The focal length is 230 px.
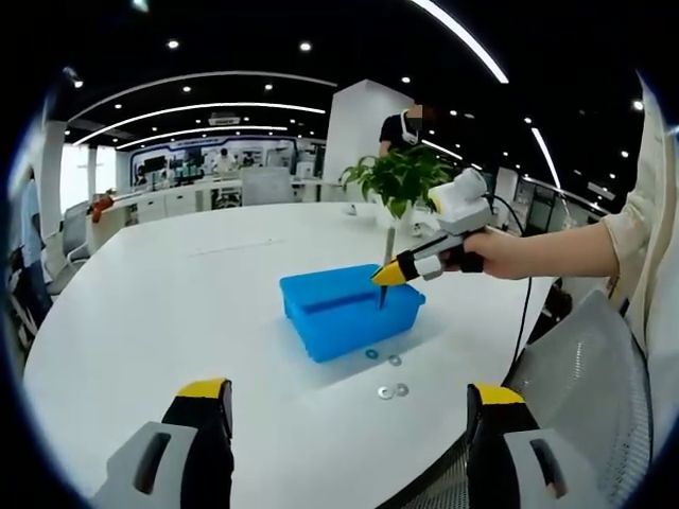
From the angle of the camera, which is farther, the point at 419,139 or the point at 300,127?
the point at 300,127

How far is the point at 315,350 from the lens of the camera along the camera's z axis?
228mm

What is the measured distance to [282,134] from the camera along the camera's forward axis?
4.104m

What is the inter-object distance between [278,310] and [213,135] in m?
5.424

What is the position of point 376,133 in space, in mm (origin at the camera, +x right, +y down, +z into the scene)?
(320, -1948, 2579)

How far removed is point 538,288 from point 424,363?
0.551 meters

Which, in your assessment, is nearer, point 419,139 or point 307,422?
point 307,422

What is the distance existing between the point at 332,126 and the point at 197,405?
12.348 ft

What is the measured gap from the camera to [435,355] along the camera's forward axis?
10.47 inches

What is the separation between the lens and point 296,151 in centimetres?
436.1

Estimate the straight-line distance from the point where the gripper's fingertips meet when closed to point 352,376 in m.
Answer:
0.122

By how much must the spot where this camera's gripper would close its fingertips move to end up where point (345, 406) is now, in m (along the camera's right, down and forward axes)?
(-0.010, 0.068, 0.076)

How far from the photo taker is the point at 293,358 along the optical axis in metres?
0.239

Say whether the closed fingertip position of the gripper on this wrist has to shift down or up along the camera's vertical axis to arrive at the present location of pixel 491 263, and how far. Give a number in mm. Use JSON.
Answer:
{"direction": "up", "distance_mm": 75}

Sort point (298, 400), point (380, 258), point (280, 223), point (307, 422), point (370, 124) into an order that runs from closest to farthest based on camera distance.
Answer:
point (307, 422), point (298, 400), point (380, 258), point (280, 223), point (370, 124)

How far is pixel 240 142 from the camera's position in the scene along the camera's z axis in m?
3.857

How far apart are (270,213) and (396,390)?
85.5 cm

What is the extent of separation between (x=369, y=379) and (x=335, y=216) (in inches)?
30.77

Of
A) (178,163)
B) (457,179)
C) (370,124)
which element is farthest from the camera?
(178,163)

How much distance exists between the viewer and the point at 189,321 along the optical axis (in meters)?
0.254

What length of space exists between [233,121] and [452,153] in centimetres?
493.6

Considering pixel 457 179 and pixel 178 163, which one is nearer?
pixel 457 179

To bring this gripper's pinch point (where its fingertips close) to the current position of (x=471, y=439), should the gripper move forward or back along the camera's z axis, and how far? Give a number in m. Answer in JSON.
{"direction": "back", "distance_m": 0.055}

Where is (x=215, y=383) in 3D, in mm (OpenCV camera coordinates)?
(-64, 50, 82)

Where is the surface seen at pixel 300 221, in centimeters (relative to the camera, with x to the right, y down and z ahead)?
(-18.9, -20.4, 79.0)

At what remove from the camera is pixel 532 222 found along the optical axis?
417.1 cm

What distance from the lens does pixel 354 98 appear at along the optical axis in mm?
2411
